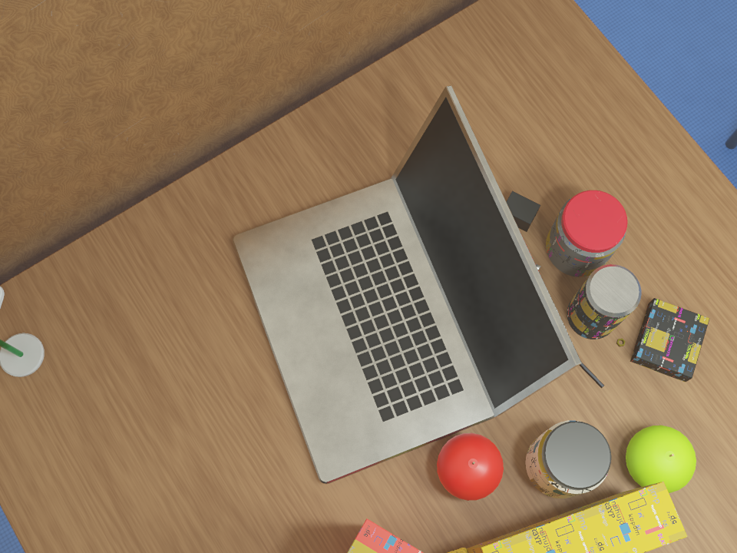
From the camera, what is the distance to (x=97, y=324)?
1.180m

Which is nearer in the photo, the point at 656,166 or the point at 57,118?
the point at 57,118

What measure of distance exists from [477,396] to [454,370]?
0.146 ft

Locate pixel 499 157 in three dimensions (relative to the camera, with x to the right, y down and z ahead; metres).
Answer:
(0.183, -0.167, 1.246)

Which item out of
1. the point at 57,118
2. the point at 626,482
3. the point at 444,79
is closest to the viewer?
the point at 57,118

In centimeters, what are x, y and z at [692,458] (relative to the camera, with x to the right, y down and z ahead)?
(38.5, 21.6, 105.7)

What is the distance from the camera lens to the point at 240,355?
116.5cm

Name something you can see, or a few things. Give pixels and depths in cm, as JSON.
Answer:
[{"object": "laptop", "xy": [404, 305], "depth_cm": 117.1}, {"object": "jar", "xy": [568, 459], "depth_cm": 100.7}]

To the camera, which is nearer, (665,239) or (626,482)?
(626,482)

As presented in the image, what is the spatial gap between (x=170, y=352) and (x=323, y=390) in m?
0.210

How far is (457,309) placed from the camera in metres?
1.146

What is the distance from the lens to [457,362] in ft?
3.765

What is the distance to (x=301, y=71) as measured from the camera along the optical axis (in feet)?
4.149

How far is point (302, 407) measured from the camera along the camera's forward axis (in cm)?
113.2

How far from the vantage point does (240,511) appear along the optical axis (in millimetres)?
1106

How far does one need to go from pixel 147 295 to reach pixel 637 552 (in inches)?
27.03

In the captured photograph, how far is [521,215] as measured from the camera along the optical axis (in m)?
1.187

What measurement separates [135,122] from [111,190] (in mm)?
142
